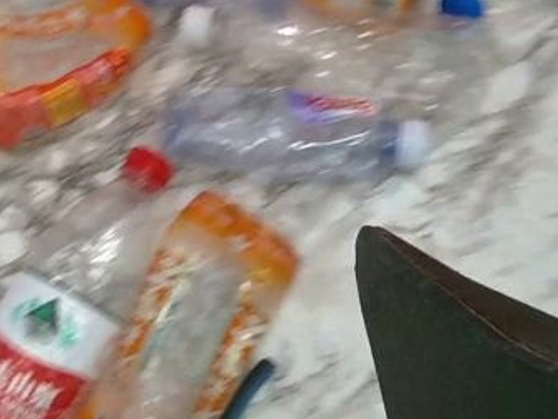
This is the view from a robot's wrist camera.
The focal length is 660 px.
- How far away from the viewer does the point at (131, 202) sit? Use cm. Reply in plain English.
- Estimated at 43.8 centimeters.
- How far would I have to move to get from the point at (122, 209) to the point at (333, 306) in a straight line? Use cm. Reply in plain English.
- 15.2 centimeters or so.
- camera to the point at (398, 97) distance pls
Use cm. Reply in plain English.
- 49.4 centimeters.
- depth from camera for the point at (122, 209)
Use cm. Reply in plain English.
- Looks like 43.5 centimeters.
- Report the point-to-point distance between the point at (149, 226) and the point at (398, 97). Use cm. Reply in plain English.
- Around 20.7 centimeters.
